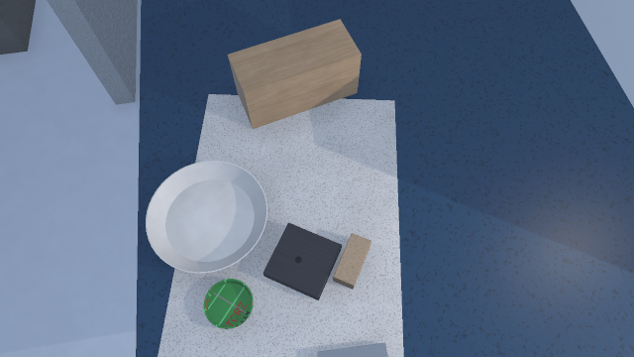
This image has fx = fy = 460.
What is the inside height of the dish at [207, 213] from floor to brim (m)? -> 0.017
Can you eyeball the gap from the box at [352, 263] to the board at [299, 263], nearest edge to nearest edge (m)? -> 0.005
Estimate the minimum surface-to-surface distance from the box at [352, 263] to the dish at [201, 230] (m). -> 0.095
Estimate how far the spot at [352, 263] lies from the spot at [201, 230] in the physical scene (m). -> 0.188
